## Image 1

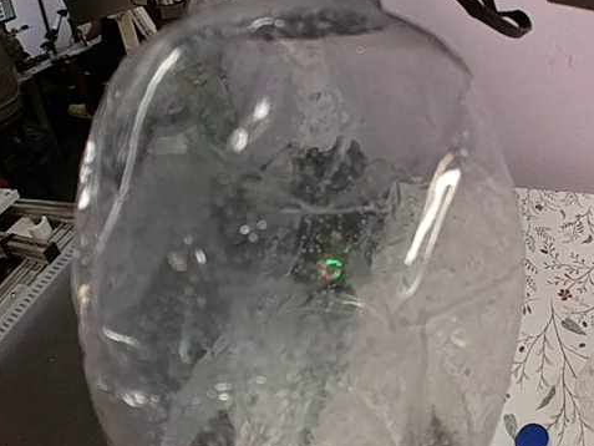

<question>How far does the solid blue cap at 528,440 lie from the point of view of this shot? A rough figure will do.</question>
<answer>Maybe 31 centimetres.</answer>
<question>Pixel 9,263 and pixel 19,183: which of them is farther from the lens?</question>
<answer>pixel 19,183</answer>
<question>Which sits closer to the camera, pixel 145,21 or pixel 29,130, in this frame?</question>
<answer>The nearer one is pixel 145,21.</answer>
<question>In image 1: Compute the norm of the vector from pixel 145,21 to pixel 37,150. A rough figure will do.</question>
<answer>My estimate is 254 centimetres.</answer>
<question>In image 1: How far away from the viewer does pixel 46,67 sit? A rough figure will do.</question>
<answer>It's about 298 centimetres away.</answer>
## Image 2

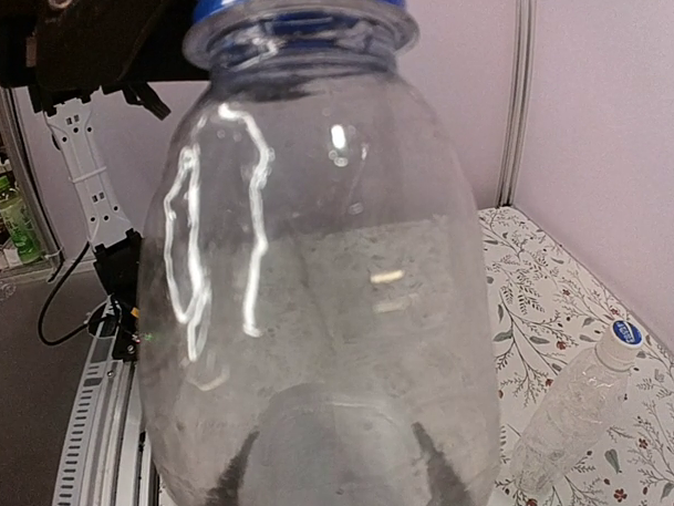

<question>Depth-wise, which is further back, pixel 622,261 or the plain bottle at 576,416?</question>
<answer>The farther one is pixel 622,261.</answer>
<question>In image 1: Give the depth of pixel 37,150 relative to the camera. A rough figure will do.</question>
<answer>Looks like 302 centimetres.</answer>
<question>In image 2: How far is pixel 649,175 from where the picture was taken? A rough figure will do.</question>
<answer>It's 44 centimetres away.</answer>
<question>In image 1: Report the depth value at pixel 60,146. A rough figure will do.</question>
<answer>Its depth is about 322 centimetres.</answer>
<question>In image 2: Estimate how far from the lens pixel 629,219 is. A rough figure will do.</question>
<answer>Pixel 629,219 sits about 49 centimetres away.</answer>
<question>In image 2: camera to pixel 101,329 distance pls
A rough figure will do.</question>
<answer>Around 51 centimetres.</answer>
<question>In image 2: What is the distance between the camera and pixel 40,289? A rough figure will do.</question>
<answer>60 centimetres, roughly.</answer>
